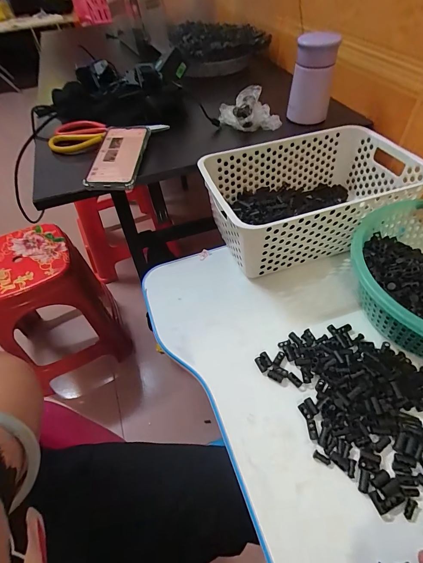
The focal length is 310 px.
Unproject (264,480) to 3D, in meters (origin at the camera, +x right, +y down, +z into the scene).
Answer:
(0.052, 0.194, 0.301)

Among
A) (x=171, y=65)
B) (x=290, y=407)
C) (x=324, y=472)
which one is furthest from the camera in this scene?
(x=171, y=65)

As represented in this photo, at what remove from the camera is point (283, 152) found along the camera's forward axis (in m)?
0.538

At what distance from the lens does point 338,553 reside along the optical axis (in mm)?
264

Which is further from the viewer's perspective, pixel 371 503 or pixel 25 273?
pixel 25 273

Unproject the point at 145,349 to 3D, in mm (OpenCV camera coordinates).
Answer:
(-253, 263, 1183)

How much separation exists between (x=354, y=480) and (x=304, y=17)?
1.083 metres

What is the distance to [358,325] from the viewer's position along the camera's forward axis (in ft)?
1.326

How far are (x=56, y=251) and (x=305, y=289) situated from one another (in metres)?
0.714

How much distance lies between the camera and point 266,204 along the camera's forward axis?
19.23 inches

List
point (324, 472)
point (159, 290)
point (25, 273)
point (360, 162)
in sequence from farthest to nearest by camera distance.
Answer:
1. point (25, 273)
2. point (360, 162)
3. point (159, 290)
4. point (324, 472)

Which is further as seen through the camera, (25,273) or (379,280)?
(25,273)

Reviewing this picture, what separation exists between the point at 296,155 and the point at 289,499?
0.509 m

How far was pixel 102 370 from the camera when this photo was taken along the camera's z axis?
1.054 meters

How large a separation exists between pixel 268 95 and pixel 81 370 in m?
0.990

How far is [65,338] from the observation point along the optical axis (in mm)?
1222

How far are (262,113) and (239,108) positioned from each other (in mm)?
44

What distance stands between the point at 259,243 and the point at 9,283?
730 mm

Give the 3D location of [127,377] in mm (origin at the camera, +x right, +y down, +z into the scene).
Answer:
(-316, 359, 1155)

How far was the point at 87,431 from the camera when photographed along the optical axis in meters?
0.574

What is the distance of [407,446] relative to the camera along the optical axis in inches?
12.10

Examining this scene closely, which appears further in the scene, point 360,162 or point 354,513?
point 360,162

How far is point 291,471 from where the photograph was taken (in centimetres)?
30.5
